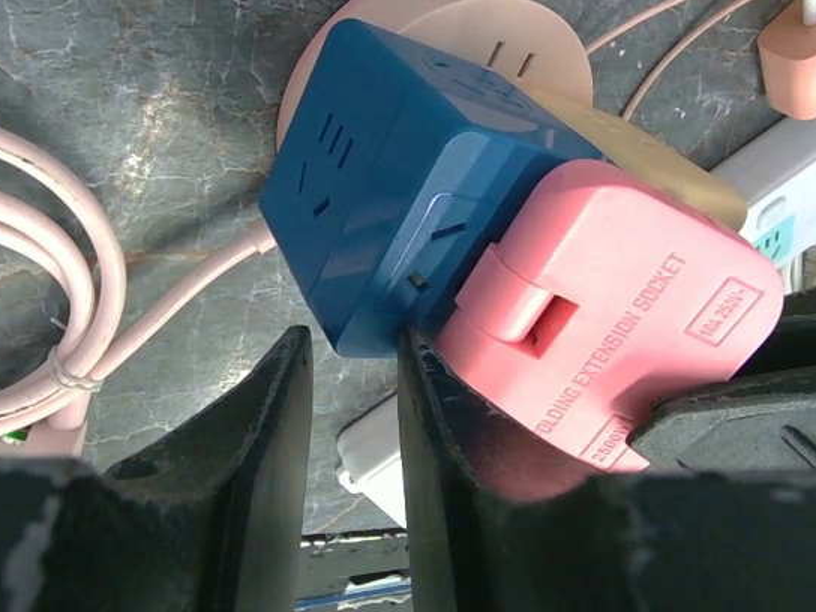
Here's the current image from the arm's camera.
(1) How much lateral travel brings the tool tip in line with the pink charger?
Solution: The lateral shift required before the jaws line up with the pink charger is 5.3 cm right.
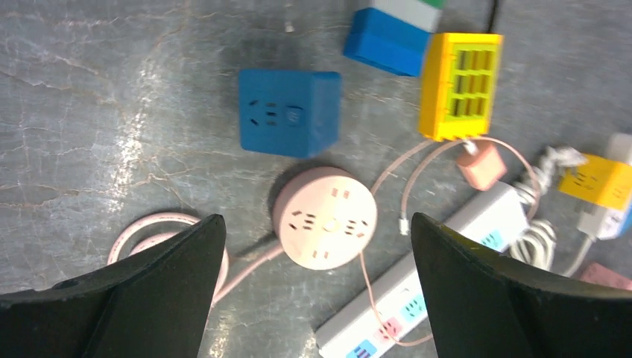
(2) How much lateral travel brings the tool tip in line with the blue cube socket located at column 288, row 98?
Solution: The lateral shift required before the jaws line up with the blue cube socket located at column 288, row 98 is 1.9 cm left.
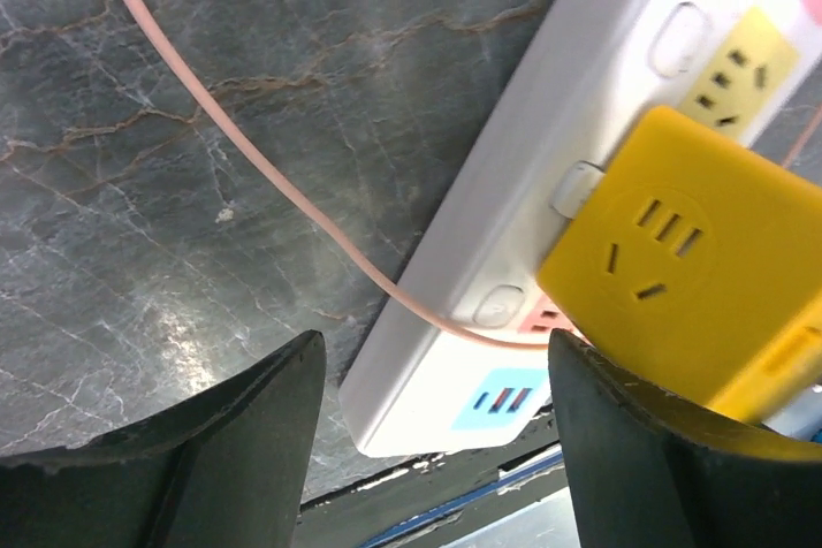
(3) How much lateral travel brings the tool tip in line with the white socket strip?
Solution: The lateral shift required before the jaws line up with the white socket strip is 4.4 cm right.
